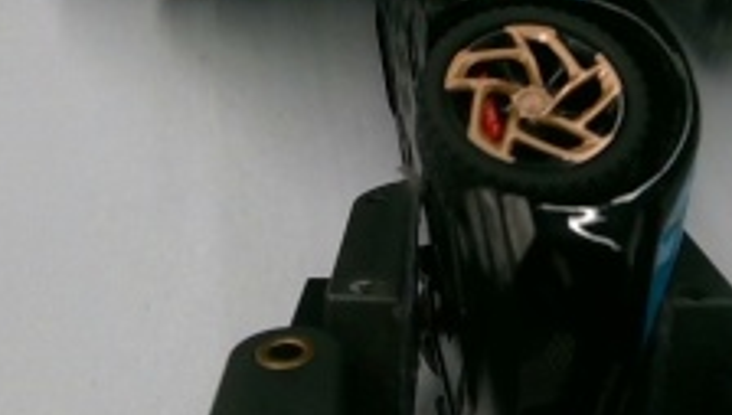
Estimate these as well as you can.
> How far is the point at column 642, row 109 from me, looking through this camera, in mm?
59mm.
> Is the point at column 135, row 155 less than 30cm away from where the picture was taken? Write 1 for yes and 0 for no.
1
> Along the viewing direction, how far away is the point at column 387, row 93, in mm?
149mm.
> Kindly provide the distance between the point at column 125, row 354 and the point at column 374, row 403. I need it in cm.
7.3cm.
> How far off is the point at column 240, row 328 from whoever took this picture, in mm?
128mm.
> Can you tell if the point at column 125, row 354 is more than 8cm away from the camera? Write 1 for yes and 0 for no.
1
